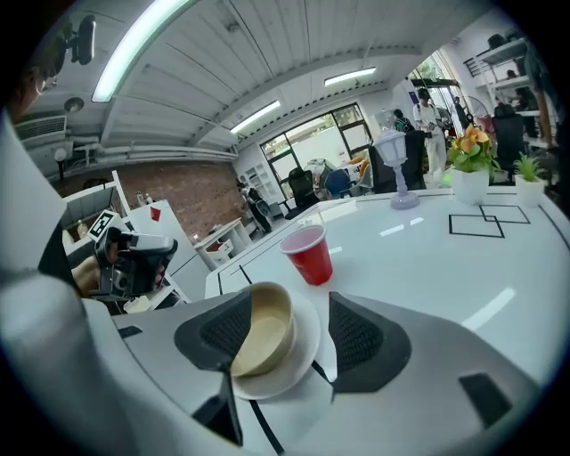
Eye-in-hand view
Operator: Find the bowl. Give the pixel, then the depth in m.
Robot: <267, 329>, 0.15 m
